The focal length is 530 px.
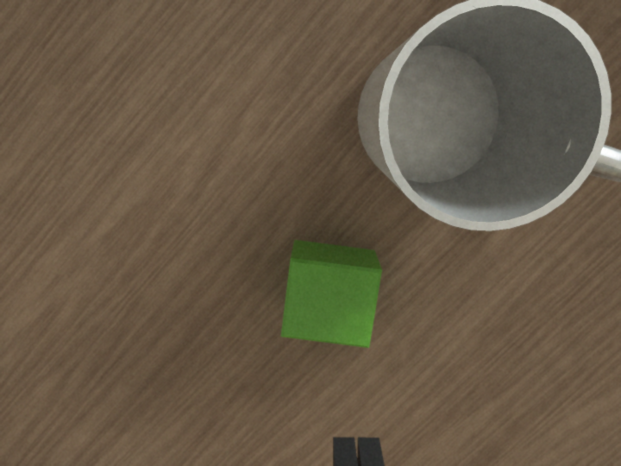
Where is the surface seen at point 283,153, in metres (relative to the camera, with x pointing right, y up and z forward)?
(-0.014, 0.042, 0.282)

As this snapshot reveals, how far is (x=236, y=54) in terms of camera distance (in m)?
0.272

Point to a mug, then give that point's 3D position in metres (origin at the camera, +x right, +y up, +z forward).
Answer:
(491,114), at (0.092, 0.061, 0.272)

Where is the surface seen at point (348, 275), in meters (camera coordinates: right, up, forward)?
(0.018, -0.020, 0.255)

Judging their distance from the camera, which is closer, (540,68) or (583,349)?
(540,68)

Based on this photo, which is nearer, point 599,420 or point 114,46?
point 114,46

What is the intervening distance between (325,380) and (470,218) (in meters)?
0.163

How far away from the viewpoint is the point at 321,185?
286 mm

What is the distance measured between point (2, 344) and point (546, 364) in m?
0.317

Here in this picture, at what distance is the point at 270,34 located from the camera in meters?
0.269

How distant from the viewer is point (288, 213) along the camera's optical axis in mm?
290

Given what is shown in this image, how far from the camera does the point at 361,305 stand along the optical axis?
25.8cm

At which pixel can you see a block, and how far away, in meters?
(331, 293), 0.257 meters

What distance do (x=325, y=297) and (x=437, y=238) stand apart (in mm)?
76

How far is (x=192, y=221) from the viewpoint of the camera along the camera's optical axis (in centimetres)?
29.2

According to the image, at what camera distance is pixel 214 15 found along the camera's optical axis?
0.879ft

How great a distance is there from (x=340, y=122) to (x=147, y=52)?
10.6 centimetres

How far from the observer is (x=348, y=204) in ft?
0.944
